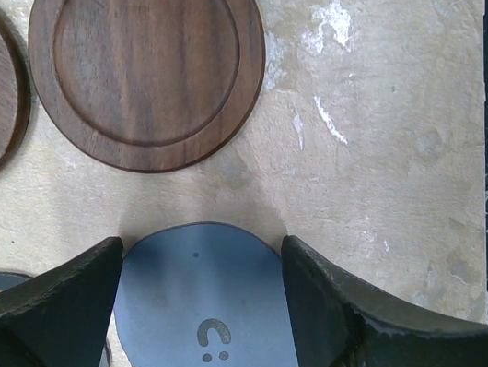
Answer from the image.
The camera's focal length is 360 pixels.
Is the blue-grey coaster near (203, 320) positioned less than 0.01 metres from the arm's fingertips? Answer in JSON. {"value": false}
